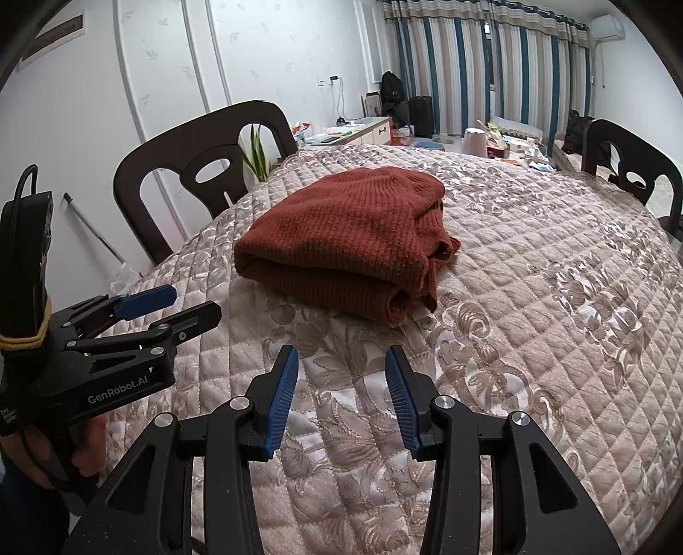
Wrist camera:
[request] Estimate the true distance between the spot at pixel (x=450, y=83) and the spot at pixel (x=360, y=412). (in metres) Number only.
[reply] 4.279
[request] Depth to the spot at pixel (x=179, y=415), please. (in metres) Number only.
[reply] 0.159
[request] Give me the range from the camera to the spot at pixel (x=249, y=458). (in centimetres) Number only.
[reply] 6.5
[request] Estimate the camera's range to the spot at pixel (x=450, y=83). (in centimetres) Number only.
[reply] 271.0
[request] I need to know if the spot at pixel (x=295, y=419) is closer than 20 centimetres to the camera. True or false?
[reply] True.
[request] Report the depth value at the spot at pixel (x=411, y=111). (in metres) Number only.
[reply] 2.990
